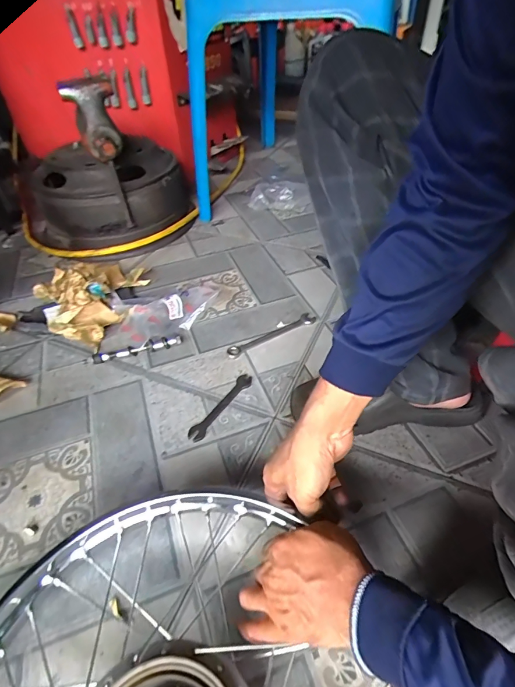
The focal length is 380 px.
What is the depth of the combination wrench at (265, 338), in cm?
72.7
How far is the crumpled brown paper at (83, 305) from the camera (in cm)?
78.0
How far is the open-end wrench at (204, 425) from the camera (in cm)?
61.4
